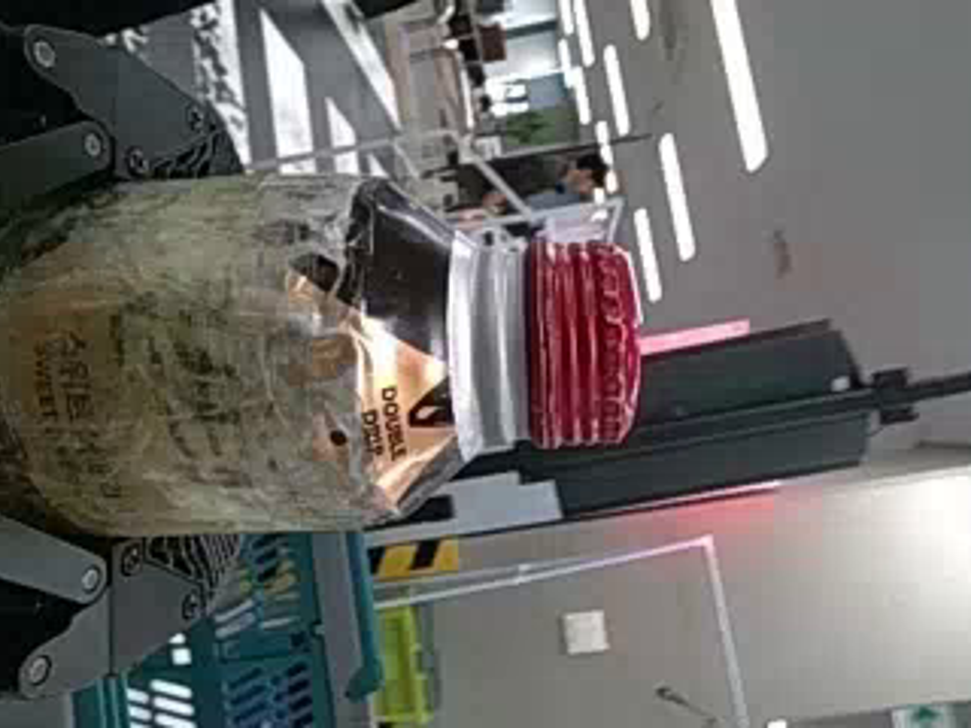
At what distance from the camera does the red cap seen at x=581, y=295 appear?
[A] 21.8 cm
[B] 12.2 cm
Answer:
[B]
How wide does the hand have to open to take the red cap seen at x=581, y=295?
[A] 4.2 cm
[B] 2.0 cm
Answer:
[B]
